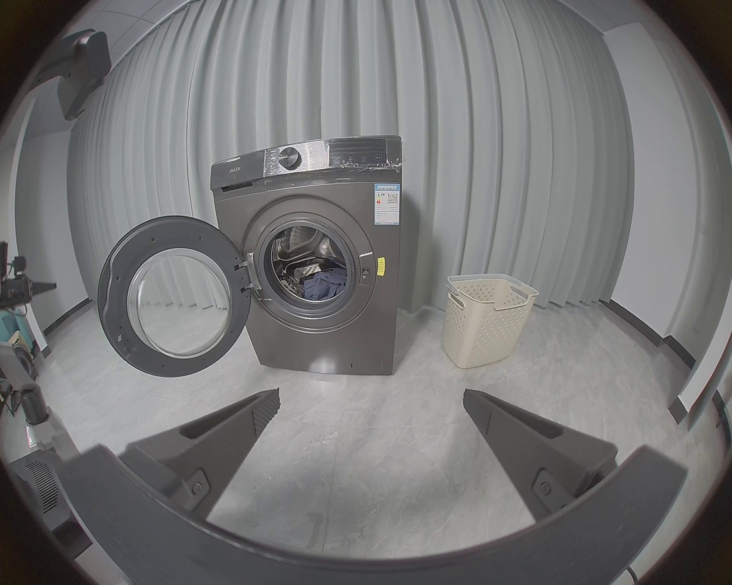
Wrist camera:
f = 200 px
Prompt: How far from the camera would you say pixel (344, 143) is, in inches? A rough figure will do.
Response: 17 inches

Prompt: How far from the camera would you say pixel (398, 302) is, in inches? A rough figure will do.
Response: 50 inches

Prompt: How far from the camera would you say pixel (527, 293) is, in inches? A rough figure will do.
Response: 30 inches

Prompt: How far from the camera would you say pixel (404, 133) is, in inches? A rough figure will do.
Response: 33 inches

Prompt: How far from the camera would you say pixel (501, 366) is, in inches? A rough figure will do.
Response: 31 inches

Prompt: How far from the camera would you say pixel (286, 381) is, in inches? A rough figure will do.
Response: 30 inches

